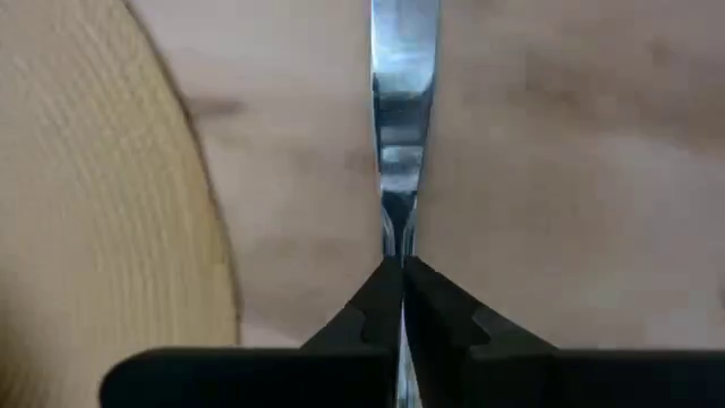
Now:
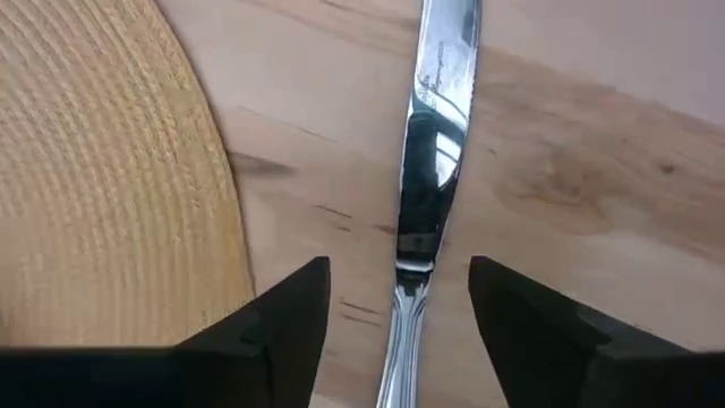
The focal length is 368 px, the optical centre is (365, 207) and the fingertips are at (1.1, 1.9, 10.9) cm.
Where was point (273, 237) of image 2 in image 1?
[241, 181]
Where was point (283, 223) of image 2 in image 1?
[250, 167]
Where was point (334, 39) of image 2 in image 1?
out of view
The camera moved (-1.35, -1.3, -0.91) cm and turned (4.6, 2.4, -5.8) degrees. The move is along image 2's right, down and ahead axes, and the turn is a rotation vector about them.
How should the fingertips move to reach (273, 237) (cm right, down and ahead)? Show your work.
Same point in image 1: (241, 181)
Lens distortion: small
With the camera's turn undone = (241, 181) rotated by (-4.6, -2.4, 5.8) degrees = (226, 197)
Shift in x = 226 - 273 = -47 px
Pixels from centre = 226 - 365 = -139 px
Depth = (focal length * move right - pixels from centre * move ahead) / shift = (368 * (-1.35) - (-139) * (-0.91)) / (-47) = (-496.8 - 126.49) / (-47) = -623.29 / (-47) = 13.3 cm
Right of the camera = (x - centre x) * depth / focal length = (273 - 365) * 13.3 / 368 = -3.3 cm
Down from the camera = (y - centre y) * depth / focal length = (237 - 207) * 13.3 / 368 = 1.1 cm
Offset = (right, down, depth) - fingertips = (-3.3, 1.1, 13.3) - (1.1, 1.9, 10.9) = (-4.4, -0.8, 2.4) cm
Between the fingers? no
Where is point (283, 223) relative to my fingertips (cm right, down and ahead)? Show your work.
Same point in image 1: (250, 167)
Lens distortion: small
With the camera's turn undone = (250, 167) rotated by (-4.6, -2.4, 5.8) degrees = (237, 184)
Shift in x = 237 - 283 = -46 px
Pixels from centre = 237 - 365 = -128 px
Depth = (focal length * move right - pixels from centre * move ahead) / shift = (368 * (-1.35) - (-128) * (-0.91)) / (-46) = (-496.8 - 116.48) / (-46) = -613.28 / (-46) = 13.3 cm
Right of the camera = (x - centre x) * depth / focal length = (283 - 365) * 13.3 / 368 = -3.0 cm
Down from the camera = (y - centre y) * depth / focal length = (223 - 207) * 13.3 / 368 = 0.6 cm
Offset = (right, down, depth) - fingertips = (-3.0, 0.6, 13.3) - (1.1, 1.9, 10.9) = (-4.1, -1.3, 2.4) cm
Between the fingers? no
